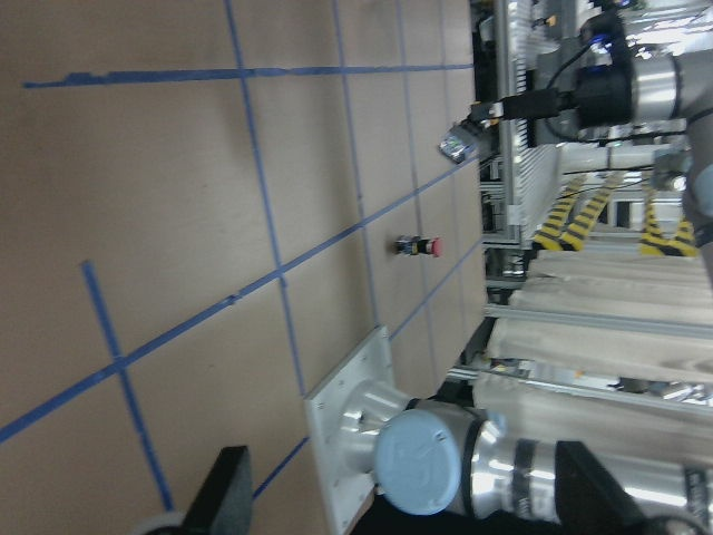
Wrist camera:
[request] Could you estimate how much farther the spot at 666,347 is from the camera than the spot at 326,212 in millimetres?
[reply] Roughly 1057 mm.
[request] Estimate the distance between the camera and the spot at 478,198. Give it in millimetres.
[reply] Roughly 1477 mm.
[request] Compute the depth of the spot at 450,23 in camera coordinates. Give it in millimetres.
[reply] Roughly 1176 mm.
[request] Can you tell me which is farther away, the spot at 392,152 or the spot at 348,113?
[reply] The spot at 392,152.
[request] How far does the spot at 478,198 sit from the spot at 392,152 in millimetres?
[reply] Roughly 601 mm.
